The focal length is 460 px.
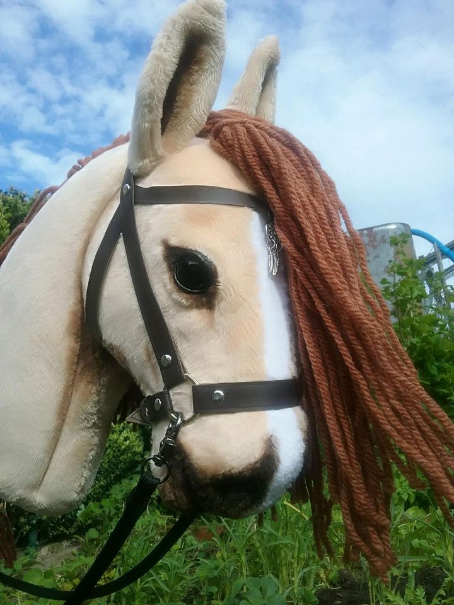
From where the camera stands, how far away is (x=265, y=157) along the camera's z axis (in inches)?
32.6

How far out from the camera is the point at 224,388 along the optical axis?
70cm

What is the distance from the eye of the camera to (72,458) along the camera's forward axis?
918 mm

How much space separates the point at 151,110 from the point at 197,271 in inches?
12.0

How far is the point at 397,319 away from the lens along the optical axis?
106 inches

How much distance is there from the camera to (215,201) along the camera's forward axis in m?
0.81

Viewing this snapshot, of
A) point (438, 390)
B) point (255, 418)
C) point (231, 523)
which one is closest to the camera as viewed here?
point (255, 418)

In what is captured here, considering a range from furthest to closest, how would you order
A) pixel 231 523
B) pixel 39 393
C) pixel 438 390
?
1. pixel 438 390
2. pixel 231 523
3. pixel 39 393

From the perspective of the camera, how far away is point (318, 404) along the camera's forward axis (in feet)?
2.37

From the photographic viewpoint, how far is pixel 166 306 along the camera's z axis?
78 centimetres

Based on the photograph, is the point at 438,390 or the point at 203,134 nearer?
the point at 203,134

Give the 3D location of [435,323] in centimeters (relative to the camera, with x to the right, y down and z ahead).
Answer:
(117, 12, 260)

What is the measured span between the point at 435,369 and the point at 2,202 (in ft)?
9.91

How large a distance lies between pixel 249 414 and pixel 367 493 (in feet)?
0.74

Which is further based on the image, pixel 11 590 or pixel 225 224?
pixel 11 590

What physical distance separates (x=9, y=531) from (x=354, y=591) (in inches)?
46.2

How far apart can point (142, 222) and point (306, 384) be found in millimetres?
403

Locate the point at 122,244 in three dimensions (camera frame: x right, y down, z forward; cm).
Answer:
(-19, -11, 85)

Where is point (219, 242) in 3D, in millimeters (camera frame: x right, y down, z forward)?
(-13, -100, 767)

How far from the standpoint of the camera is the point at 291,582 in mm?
1657

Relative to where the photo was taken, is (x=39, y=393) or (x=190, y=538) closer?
(x=39, y=393)

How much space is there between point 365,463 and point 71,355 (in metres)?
0.57

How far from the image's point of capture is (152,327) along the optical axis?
2.56 feet
